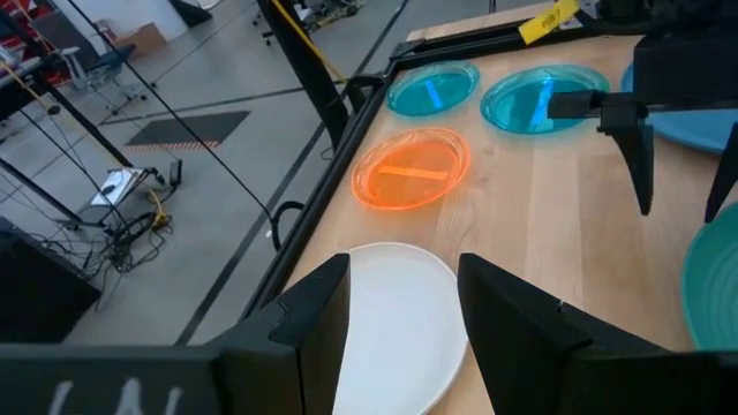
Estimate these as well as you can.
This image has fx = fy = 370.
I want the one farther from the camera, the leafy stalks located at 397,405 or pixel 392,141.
Leafy stalks not found

How far is pixel 716,371 to the white plate located at 397,317? Report lengths in mm.
Approx. 330 millimetres

Is pixel 663,135 or pixel 599,95 the nearer one?
Pixel 599,95

